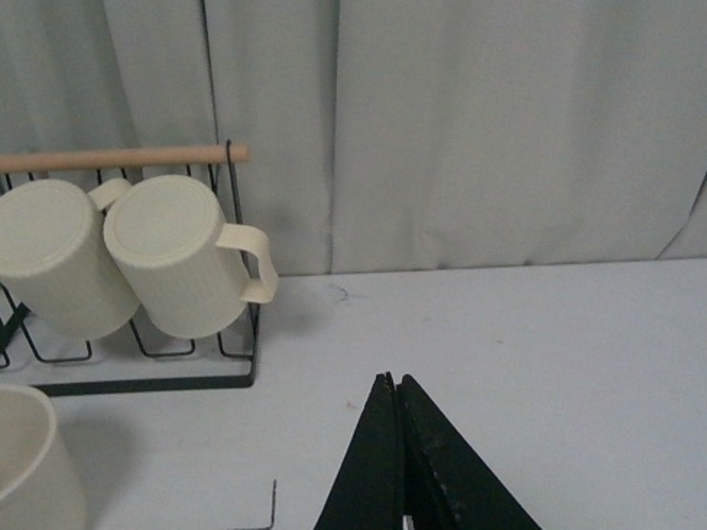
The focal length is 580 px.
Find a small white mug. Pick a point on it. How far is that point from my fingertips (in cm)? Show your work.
Where the fingertips would meet: at (370, 385), depth ≈ 10.0 cm
Small white mug: at (39, 243), depth ≈ 35.5 cm
Ahead = object depth - fingertip depth = 35.5 - 10.0 = 25.5 cm
Right of the fingertips ≈ -18.5 cm
Down from the fingertips ≈ -3.1 cm
Total distance = sqrt(ahead^2 + right^2 + down^2) = sqrt(25.5^2 + (-18.5)^2 + (-3.1)^2) = 31.7 cm
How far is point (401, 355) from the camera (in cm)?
48.6
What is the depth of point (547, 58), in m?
0.441
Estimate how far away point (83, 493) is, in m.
0.357
